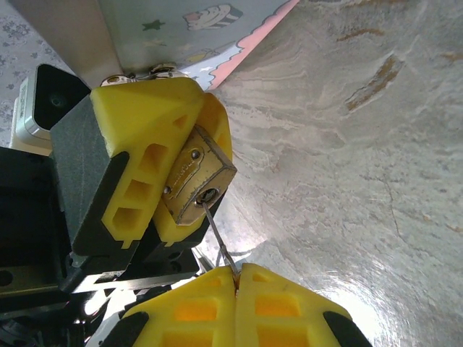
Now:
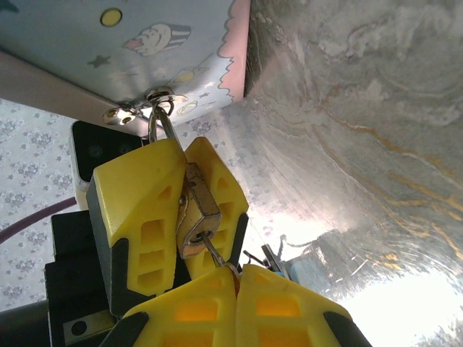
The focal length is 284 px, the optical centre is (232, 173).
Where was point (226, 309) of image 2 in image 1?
on the gripper
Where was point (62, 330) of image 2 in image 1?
out of view
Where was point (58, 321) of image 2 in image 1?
out of view
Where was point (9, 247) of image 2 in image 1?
out of view
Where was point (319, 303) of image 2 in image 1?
on the gripper
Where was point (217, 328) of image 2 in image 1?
on the gripper
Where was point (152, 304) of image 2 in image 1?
on the gripper
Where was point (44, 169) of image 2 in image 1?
out of view
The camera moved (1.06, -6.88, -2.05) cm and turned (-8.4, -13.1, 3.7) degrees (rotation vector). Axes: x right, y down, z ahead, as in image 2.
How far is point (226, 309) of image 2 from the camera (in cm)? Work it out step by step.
In image 1: it moves with the camera, so can't triangulate
Estimated depth ~ 6.5 cm
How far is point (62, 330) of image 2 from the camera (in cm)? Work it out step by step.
In image 1: out of view, so can't triangulate
Estimated depth ~ 12.4 cm
